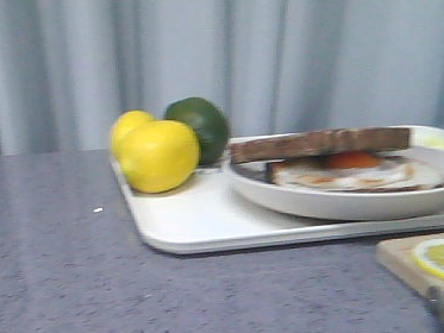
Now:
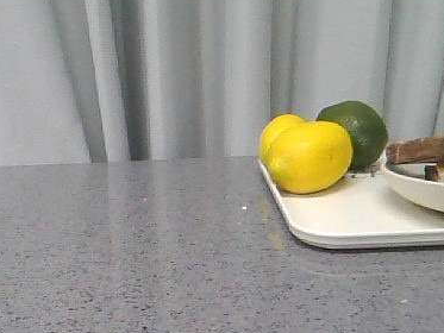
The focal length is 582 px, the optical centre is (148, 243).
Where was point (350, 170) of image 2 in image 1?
[199, 166]
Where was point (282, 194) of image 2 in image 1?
[135, 194]
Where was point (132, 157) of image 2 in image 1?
out of view
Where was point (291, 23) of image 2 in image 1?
[136, 14]
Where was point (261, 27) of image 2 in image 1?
[106, 19]
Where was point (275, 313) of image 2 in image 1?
[128, 331]
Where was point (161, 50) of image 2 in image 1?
[3, 39]
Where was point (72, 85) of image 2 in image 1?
out of view
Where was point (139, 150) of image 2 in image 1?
out of view
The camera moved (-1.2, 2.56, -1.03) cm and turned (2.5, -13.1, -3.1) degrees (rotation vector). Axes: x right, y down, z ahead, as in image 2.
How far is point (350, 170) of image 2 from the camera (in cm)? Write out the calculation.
Same point in image 1: (199, 166)
Lens distortion: small
With the camera's turn undone = (199, 166) rotated by (-2.5, 13.1, 3.1) degrees = (341, 195)
Shift in y = 195 − 170 = 25 px
Pixels from centre = 195 − 243 = -48 px
Depth = (focal length × move down − pixels from centre × move ahead) ÷ shift = (582 × 2.56 − (-48) × (-1.03)) ÷ 25 = (1489.92 − 49.44) ÷ 25 = 1440.48 ÷ 25 = 57.6 cm
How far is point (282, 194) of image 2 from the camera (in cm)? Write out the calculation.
Same point in image 1: (135, 194)
Lens distortion: small
With the camera's turn undone = (135, 194) rotated by (-2.5, 13.1, 3.1) degrees = (272, 222)
Shift in y = 222 − 194 = 28 px
Pixels from centre = 222 − 243 = -21 px
Depth = (focal length × move down − pixels from centre × move ahead) ÷ shift = (582 × 2.56 − (-21) × (-1.03)) ÷ 28 = (1489.92 − 21.63) ÷ 28 = 1468.29 ÷ 28 = 52.4 cm
